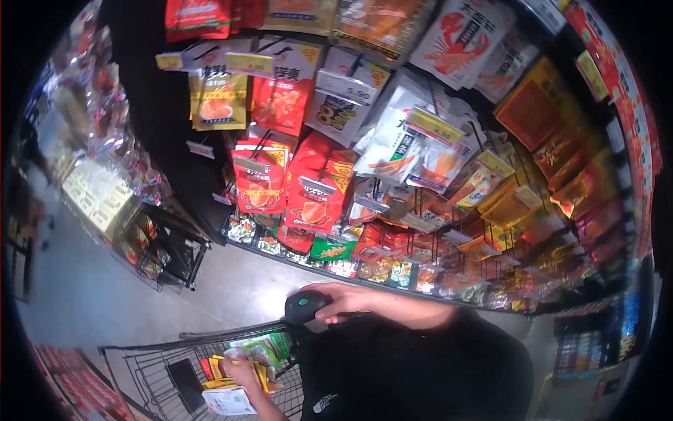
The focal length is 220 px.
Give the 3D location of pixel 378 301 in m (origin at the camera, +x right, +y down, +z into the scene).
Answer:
(0.082, 0.153, 0.401)

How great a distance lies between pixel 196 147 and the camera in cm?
49.3

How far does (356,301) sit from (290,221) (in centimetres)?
43.7

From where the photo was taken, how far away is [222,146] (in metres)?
0.812

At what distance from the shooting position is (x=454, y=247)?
44.26 inches

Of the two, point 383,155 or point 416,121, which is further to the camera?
point 383,155

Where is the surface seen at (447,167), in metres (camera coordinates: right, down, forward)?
(0.315, -0.159, 0.551)

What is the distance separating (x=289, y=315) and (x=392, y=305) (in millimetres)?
207

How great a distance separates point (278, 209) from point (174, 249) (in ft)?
3.285

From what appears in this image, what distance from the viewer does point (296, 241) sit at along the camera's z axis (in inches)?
39.85

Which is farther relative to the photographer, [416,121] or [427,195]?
[427,195]

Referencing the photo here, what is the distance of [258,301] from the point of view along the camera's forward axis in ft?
4.136

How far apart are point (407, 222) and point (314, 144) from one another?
1.206 feet

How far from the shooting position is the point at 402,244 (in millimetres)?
1040

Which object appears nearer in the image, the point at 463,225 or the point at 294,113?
the point at 294,113

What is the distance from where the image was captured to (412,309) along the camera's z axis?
392 mm

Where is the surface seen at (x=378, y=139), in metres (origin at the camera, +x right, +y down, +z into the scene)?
(0.092, -0.190, 0.458)

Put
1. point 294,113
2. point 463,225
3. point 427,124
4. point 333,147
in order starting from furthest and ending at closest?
1. point 463,225
2. point 333,147
3. point 294,113
4. point 427,124

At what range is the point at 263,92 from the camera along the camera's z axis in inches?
17.73

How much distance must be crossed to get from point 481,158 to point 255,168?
526mm

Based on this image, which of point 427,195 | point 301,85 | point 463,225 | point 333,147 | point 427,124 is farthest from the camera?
point 463,225

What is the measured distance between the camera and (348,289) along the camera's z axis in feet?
1.350

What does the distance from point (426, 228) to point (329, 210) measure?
0.314 m
